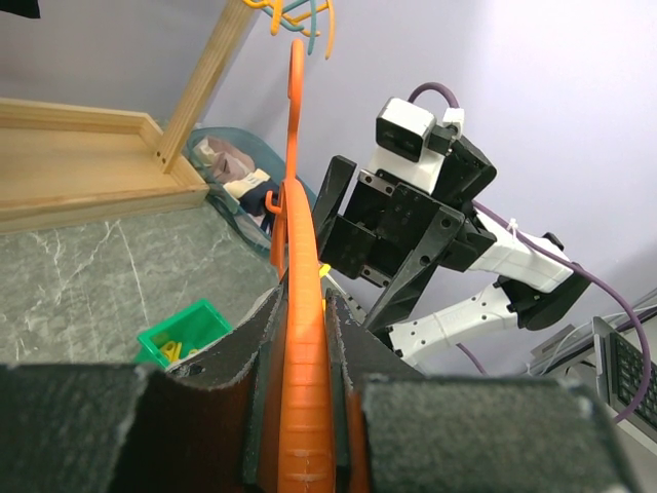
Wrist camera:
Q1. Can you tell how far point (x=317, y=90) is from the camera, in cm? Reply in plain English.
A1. The distance from the camera to point (x=317, y=90) is 93.6 centimeters.

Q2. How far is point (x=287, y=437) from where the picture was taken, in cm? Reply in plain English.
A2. Seen from the camera, point (x=287, y=437) lies at a depth of 9.2 centimeters.

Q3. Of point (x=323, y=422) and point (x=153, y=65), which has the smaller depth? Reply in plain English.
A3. Of point (x=323, y=422) and point (x=153, y=65), the one in front from the camera's view is point (x=323, y=422).

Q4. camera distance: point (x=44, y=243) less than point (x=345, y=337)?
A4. no

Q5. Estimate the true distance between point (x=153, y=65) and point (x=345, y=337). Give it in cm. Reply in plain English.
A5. The estimated distance from point (x=345, y=337) to point (x=153, y=65) is 94.5 centimeters.

